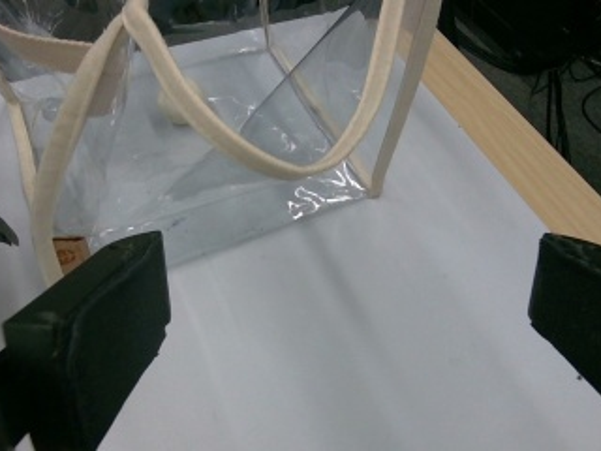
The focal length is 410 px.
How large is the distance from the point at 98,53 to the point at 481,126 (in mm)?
373

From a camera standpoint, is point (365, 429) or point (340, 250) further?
point (340, 250)

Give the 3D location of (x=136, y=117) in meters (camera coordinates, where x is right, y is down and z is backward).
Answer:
(-0.145, -0.095, -0.364)

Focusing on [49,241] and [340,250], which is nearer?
[49,241]

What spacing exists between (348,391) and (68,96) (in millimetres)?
224

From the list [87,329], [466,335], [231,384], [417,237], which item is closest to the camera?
[87,329]

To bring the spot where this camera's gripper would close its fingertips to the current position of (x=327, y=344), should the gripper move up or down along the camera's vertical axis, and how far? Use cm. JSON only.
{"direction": "down", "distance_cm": 7.4}

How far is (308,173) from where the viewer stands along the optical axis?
0.146m

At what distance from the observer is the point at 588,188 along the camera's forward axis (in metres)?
0.387

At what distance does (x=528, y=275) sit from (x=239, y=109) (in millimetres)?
284

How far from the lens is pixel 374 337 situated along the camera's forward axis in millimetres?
281

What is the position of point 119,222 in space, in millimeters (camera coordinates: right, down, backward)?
(-136, -2, -311)

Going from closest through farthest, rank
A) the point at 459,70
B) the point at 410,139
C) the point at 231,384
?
the point at 231,384 → the point at 410,139 → the point at 459,70

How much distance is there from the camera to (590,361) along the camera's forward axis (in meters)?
0.074

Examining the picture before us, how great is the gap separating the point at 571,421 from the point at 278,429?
0.191 m

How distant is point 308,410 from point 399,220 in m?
0.159

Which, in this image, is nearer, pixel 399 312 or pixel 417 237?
pixel 399 312

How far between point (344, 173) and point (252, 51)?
17.4 cm

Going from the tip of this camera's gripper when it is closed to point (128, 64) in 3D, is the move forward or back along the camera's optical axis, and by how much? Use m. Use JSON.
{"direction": "forward", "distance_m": 0.058}

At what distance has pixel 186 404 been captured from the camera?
0.828ft

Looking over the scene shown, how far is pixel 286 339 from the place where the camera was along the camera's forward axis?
0.277m

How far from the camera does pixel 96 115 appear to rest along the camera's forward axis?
0.181 m

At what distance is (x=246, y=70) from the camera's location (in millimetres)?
405

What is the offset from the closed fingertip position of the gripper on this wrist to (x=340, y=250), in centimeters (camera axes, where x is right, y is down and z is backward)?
(1.8, 1.3, -20.0)

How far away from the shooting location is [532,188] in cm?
37.9

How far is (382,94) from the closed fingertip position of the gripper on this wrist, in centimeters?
7.6

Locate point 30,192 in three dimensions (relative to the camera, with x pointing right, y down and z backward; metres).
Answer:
(-0.202, -0.025, -0.312)
